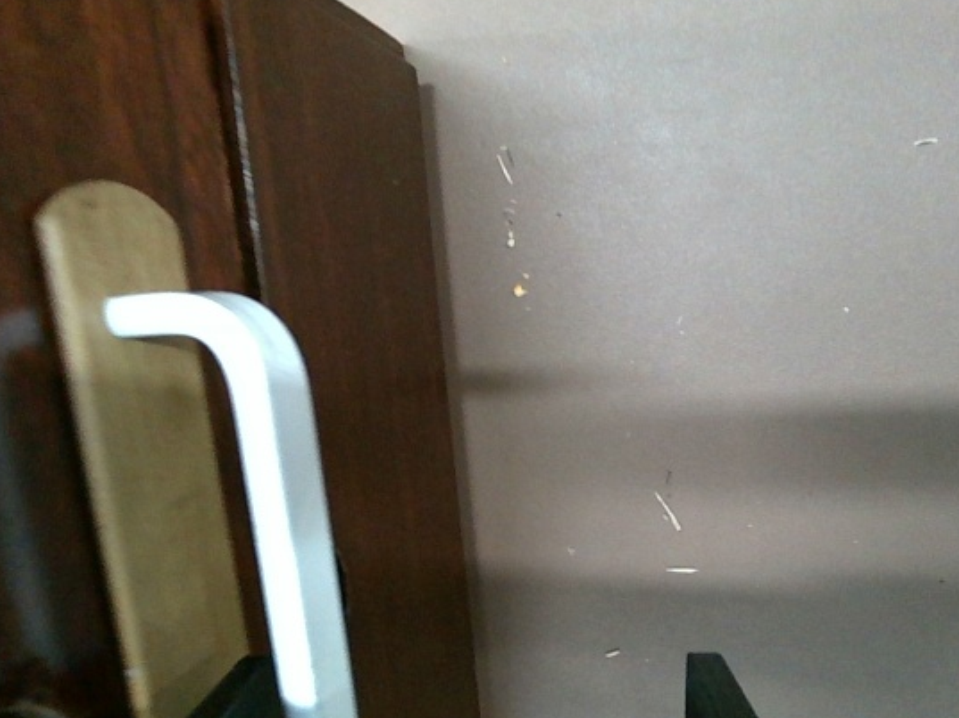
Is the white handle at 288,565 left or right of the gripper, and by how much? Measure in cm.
3.3cm left.
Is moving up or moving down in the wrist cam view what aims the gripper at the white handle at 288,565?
Up, toward the white handle at 288,565.
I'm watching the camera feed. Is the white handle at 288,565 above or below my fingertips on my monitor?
The white handle at 288,565 appears above the fingertips in the camera image.
